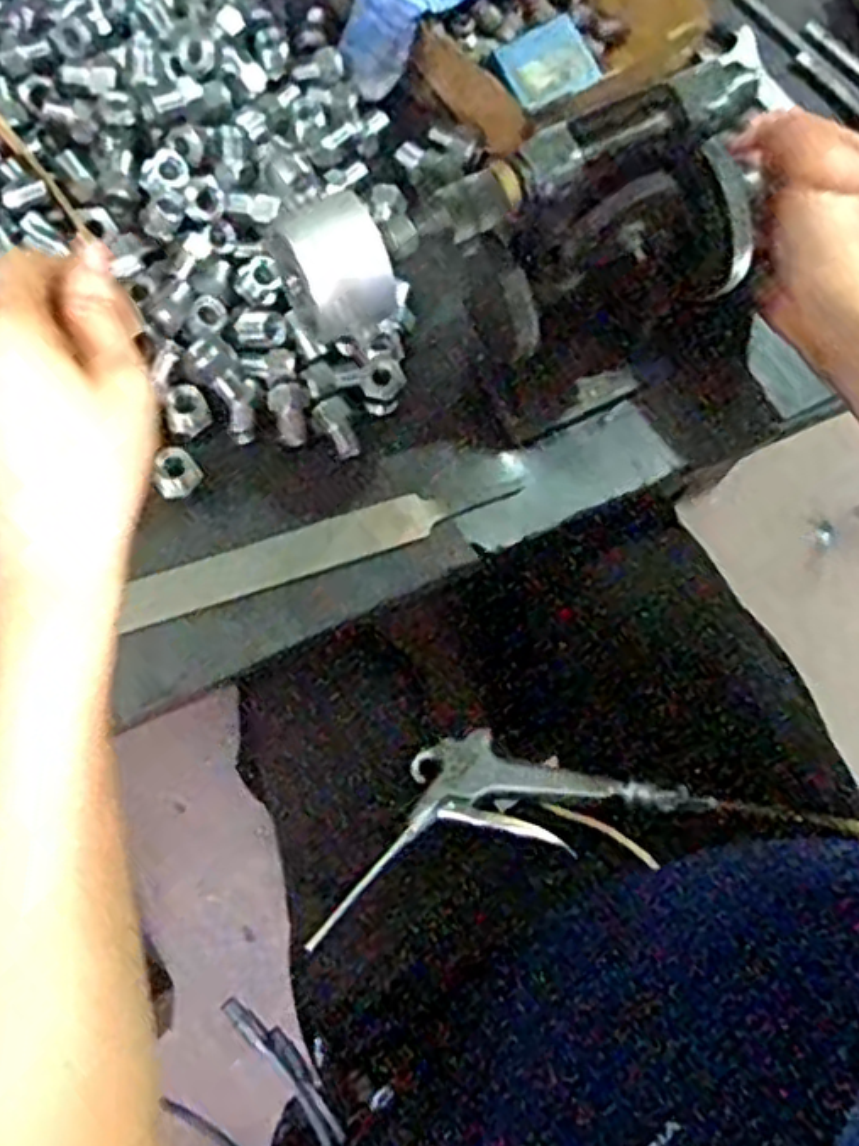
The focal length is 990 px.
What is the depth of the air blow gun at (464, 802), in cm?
59.6
